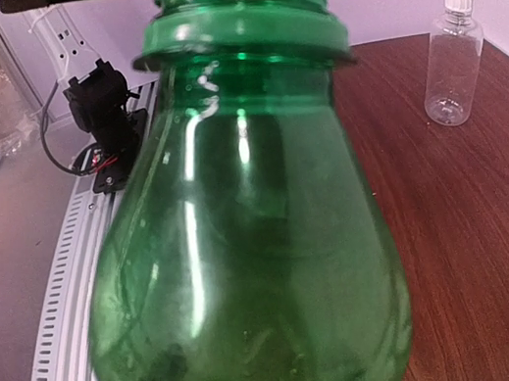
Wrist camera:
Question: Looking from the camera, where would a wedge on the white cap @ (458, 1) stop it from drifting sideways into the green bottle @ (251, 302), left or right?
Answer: left

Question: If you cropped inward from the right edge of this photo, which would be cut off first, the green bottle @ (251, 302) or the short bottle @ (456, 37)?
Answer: the short bottle

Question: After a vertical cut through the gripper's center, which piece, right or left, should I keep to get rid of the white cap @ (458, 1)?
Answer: left

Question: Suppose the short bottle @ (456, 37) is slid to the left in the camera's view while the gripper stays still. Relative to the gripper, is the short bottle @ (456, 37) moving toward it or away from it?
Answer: toward it

